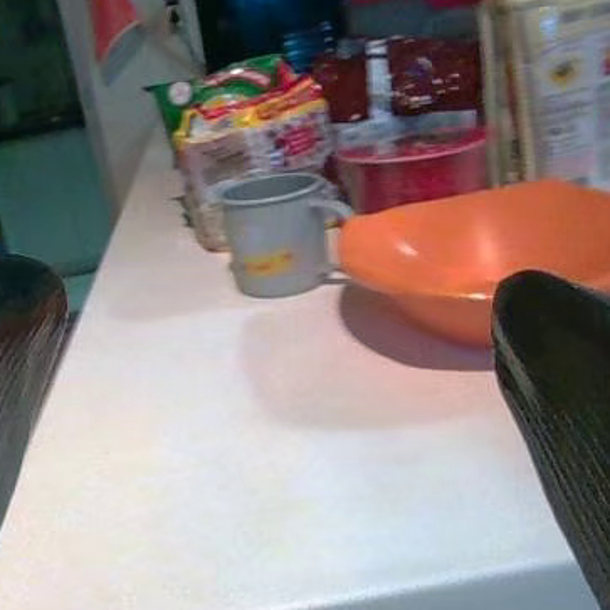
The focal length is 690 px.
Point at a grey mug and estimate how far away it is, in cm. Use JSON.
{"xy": [271, 234], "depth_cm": 50.0}
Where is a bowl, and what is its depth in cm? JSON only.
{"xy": [503, 254], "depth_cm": 45.7}
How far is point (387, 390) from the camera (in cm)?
36.4
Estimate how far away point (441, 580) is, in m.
0.239
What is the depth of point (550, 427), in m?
0.084
